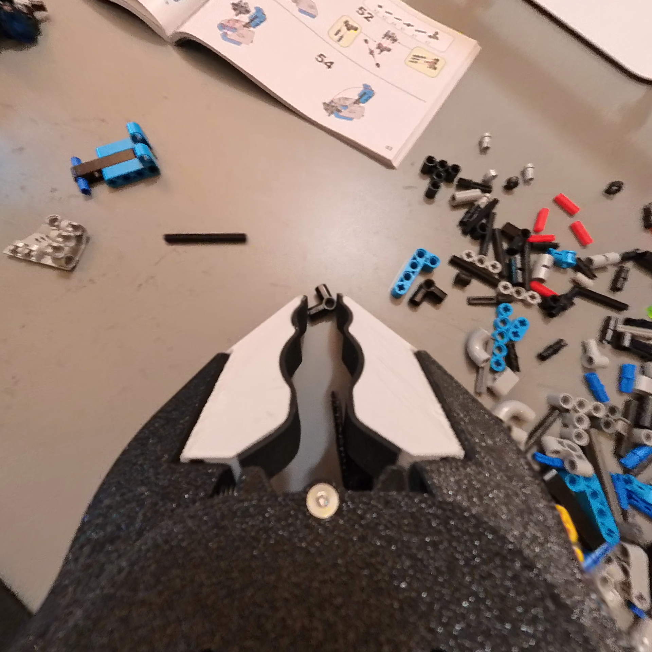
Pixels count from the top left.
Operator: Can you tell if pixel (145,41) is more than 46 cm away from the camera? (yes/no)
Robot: No
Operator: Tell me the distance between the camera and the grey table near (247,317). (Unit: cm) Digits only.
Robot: 15.3
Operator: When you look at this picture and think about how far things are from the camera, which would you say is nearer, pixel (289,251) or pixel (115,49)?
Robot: pixel (289,251)
